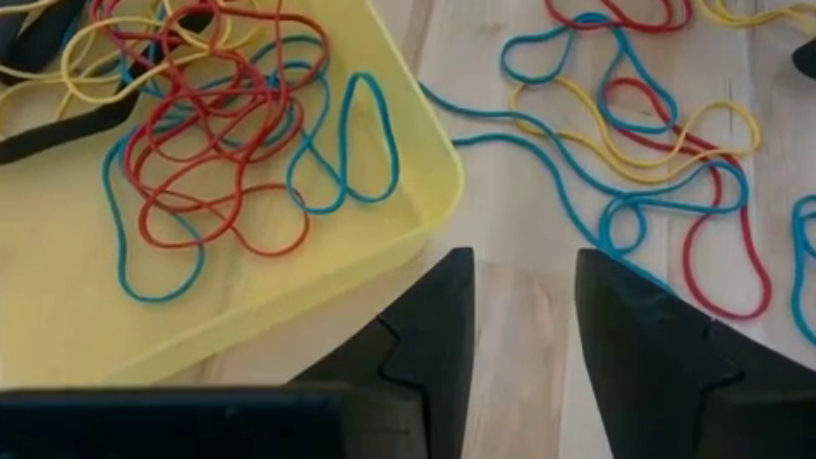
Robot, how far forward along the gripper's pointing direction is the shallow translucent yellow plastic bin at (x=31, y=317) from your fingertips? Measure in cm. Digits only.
8.2

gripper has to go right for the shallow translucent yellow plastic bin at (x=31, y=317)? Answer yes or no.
No

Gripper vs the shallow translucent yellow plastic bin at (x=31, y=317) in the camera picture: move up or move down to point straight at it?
down

